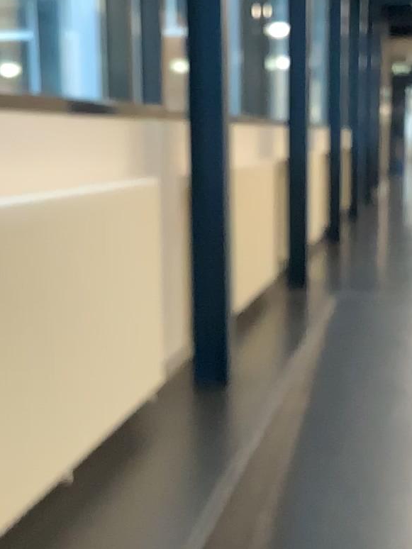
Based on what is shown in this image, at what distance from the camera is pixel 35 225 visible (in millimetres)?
2887

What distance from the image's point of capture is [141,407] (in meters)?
4.23

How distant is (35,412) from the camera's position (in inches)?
113

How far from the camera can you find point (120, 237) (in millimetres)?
3784

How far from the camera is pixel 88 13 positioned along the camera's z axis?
14.3 ft

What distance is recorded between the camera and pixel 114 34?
4479 mm

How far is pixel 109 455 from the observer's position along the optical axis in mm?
3568

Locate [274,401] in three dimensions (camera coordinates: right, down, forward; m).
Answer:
(0.26, 0.49, 4.43)

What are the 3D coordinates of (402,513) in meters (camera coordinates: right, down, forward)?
(0.66, 0.81, 3.84)

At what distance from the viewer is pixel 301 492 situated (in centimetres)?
407

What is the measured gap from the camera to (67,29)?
168 inches
